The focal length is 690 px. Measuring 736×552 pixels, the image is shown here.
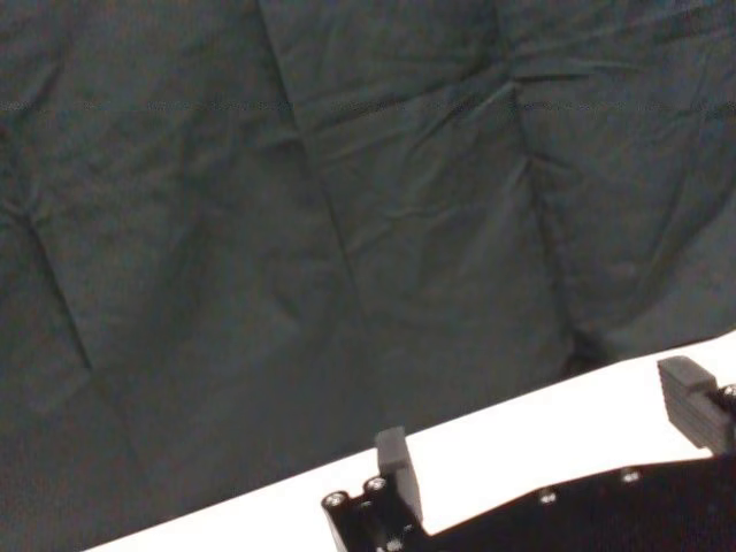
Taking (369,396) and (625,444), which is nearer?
(625,444)

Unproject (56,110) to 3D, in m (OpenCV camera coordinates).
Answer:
(-0.214, -0.119, 0.467)

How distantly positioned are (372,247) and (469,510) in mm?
203

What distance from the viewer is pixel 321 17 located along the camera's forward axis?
0.48m

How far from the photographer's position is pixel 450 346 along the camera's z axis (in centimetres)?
57.1

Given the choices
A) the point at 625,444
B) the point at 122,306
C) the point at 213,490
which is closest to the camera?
the point at 625,444

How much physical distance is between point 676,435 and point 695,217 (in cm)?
19.6

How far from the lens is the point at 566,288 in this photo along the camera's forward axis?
0.59 meters

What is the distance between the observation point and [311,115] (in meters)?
0.50

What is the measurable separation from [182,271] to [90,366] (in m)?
0.10

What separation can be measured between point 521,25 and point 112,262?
1.147 feet

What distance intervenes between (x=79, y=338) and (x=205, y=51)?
22.2 centimetres

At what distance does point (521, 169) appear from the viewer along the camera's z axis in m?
0.56

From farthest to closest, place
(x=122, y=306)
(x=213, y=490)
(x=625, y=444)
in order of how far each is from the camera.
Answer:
1. (x=213, y=490)
2. (x=122, y=306)
3. (x=625, y=444)

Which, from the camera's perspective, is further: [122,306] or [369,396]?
[369,396]

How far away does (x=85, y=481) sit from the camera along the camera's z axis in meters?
0.53

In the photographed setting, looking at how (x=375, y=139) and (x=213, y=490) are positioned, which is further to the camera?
(x=213, y=490)

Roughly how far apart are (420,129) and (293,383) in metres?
0.22

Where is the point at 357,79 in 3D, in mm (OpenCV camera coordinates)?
(-14, -150, 498)

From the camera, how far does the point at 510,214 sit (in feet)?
1.84

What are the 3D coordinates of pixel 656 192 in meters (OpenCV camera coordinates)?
(0.224, -0.077, 0.558)

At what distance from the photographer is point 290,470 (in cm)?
57.1

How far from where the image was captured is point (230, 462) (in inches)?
21.87
